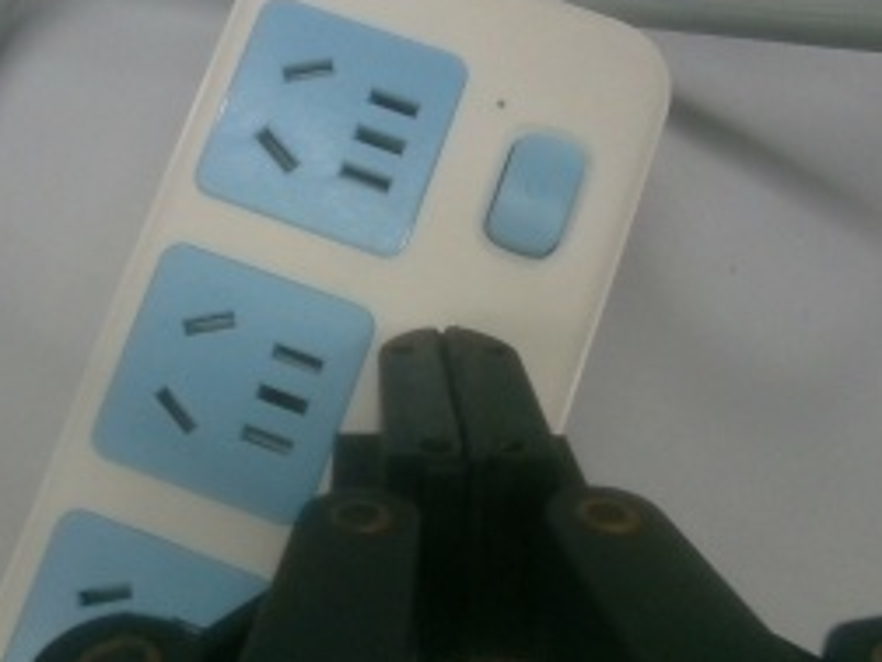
Q1. Any idea how wide the small blue switch @ (540,176) is?
A: 1.1 cm
B: 2.4 cm
A1. A

Q2. how far away is the power strip @ (404,180) from the camera in this shot
A: 42.6 cm
B: 11.7 cm
C: 22.3 cm
A2. B

Q3. what length is the small blue switch @ (540,176)
A: 1.9 cm
B: 0.8 cm
A3. A

